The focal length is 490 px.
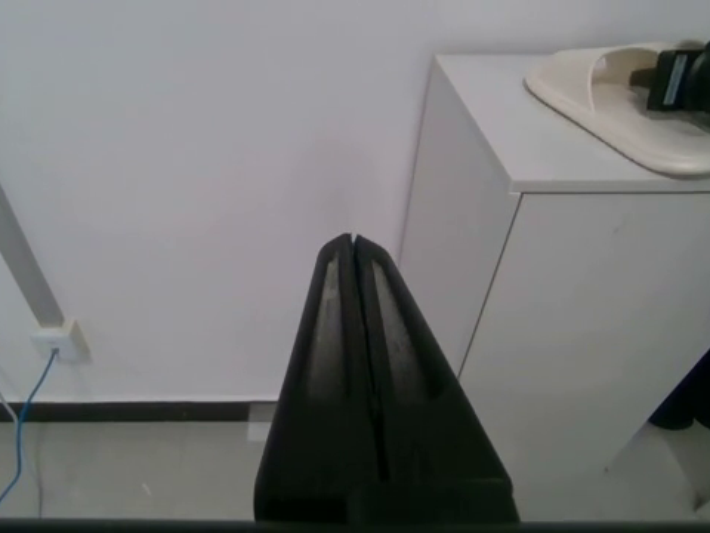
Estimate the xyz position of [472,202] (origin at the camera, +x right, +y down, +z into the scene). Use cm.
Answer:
(10.6, -5.9, 45.8)

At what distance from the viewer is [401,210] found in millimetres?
741

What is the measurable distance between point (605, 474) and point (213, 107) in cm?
90.3

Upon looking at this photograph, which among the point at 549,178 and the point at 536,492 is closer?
the point at 549,178

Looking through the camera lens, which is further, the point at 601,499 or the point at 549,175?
the point at 601,499

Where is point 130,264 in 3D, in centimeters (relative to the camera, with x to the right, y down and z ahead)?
(-36.3, -0.4, 76.1)

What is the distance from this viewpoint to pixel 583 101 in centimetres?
44.8

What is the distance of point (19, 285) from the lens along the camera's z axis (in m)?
0.741

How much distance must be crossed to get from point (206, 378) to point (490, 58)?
76.7 cm

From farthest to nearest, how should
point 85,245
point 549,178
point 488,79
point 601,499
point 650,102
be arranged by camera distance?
point 601,499 → point 85,245 → point 488,79 → point 650,102 → point 549,178

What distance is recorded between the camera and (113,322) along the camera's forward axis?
2.777ft

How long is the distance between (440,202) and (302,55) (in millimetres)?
240

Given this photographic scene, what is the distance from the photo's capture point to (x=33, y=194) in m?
0.663

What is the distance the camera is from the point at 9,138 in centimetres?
60.6

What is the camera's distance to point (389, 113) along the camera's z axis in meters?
0.639

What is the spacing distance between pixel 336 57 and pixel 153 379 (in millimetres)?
727

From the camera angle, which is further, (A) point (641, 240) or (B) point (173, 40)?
(B) point (173, 40)

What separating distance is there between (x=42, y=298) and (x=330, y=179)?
0.530 metres

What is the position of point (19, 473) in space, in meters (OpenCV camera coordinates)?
(-0.694, 0.428, 0.945)

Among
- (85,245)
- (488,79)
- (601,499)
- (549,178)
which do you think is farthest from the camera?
(601,499)

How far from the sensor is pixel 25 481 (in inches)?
36.80

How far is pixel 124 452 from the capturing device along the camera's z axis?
3.264 feet

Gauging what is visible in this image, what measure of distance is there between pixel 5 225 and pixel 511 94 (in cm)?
70.2
